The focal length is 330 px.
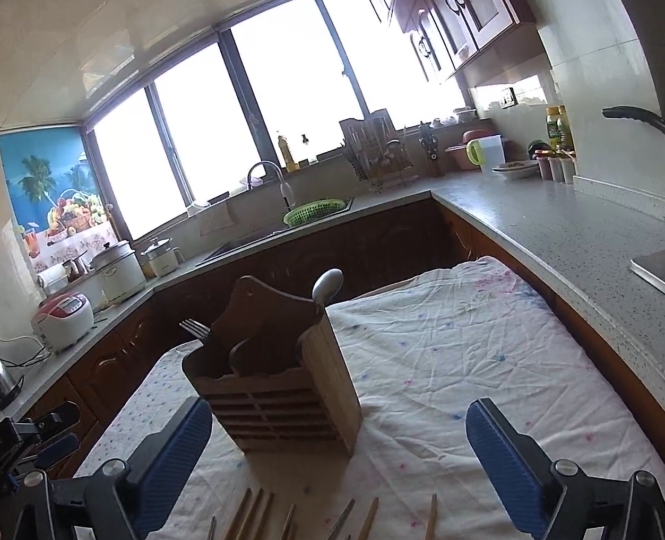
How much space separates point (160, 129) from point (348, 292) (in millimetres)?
1749

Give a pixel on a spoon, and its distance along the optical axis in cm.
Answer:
[328,283], 28.7 cm

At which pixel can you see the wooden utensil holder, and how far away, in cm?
(282, 394), 25.8 cm

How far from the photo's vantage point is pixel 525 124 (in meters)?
1.126

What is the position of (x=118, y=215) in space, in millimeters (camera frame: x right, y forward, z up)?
(-1607, 2060, 455)

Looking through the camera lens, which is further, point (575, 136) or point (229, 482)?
point (575, 136)

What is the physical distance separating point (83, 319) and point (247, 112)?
58.41 inches

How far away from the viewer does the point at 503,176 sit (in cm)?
100.7

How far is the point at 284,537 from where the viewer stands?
0.200 meters

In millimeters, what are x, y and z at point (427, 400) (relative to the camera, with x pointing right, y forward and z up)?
(98, 306, -132)

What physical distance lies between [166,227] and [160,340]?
3.344 feet

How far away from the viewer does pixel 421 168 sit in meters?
1.579

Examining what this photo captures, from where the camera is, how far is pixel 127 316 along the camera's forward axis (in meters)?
1.233

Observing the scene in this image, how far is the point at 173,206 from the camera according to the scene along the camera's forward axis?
2083 mm

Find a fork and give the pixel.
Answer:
(196,329)

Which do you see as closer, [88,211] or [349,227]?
[349,227]

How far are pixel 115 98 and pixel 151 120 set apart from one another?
15.84 inches

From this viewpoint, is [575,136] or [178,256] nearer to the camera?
[575,136]

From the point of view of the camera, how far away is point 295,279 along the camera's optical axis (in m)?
1.366

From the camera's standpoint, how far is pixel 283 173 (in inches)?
68.85

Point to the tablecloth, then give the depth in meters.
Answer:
(463, 357), 0.345 meters
